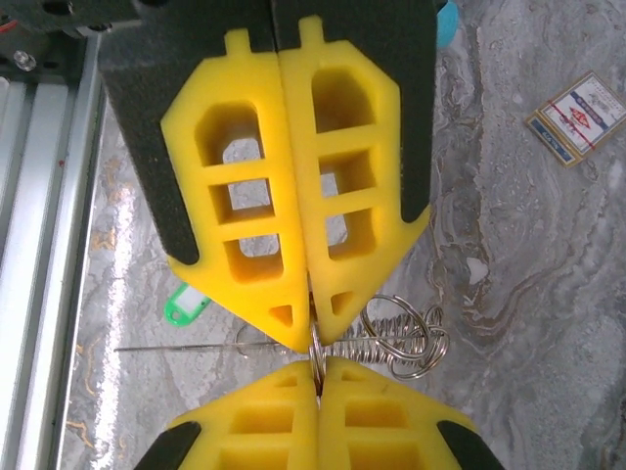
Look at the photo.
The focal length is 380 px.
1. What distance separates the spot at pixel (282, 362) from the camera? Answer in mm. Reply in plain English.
From the lens, the spot at pixel (282, 362) is about 262 millimeters away.
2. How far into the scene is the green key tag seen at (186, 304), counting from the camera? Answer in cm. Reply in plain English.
The distance between the lens and the green key tag seen at (186, 304) is 26.1 centimeters.
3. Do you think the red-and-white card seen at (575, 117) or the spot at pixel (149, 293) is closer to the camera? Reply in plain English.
The red-and-white card seen at (575, 117) and the spot at pixel (149, 293) differ in depth, and the closer of them is the spot at pixel (149, 293).
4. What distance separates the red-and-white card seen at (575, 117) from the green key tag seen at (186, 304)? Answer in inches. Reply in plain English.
The Euclidean distance from the red-and-white card seen at (575, 117) to the green key tag seen at (186, 304) measures 14.4 inches.
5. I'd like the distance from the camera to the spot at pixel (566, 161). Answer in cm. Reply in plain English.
The distance from the camera to the spot at pixel (566, 161) is 34.1 centimeters.
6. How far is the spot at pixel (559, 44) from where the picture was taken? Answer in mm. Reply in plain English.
The spot at pixel (559, 44) appears at a camera distance of 391 millimeters.
